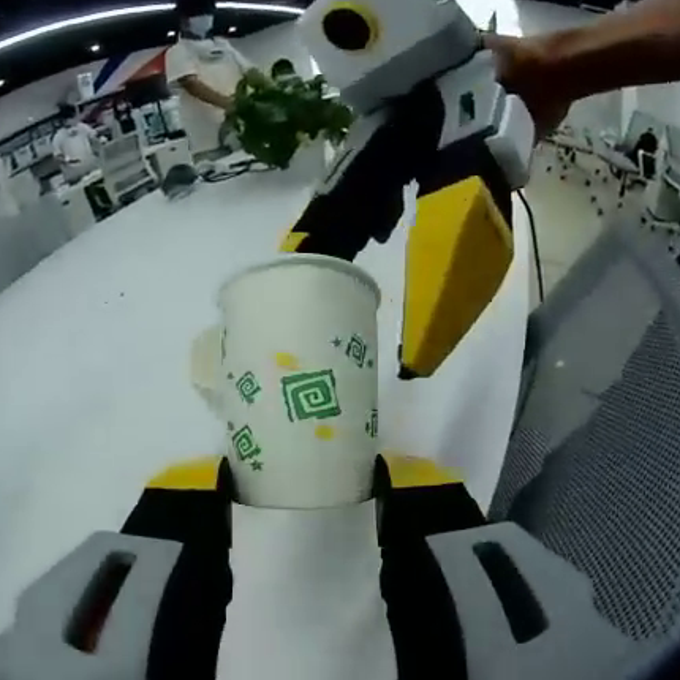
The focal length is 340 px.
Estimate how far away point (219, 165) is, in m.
1.144
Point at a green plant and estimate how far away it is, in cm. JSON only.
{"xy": [280, 113], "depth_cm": 69.6}
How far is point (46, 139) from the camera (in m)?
3.251
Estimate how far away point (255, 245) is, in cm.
59.4
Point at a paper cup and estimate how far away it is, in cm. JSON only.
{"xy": [298, 340], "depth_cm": 10.5}
